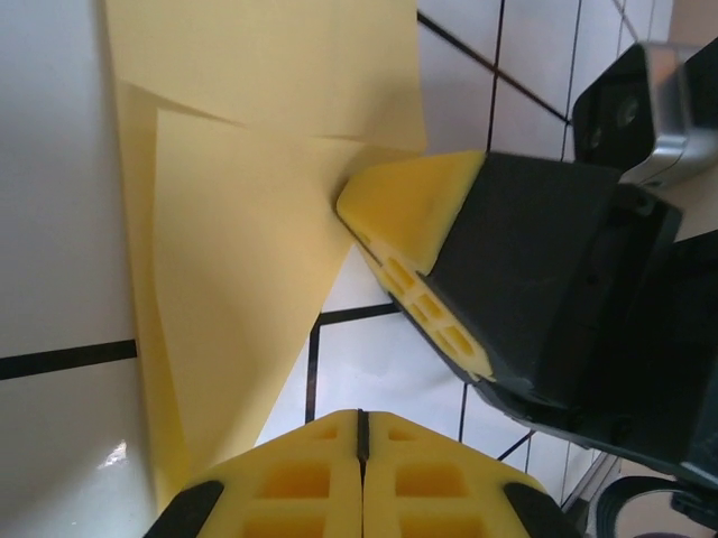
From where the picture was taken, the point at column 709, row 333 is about 90 millimeters away.
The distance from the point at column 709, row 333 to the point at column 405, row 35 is 120 millimeters.
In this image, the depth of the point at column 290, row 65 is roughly 113 millimeters.
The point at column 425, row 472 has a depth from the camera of 72 millimeters.
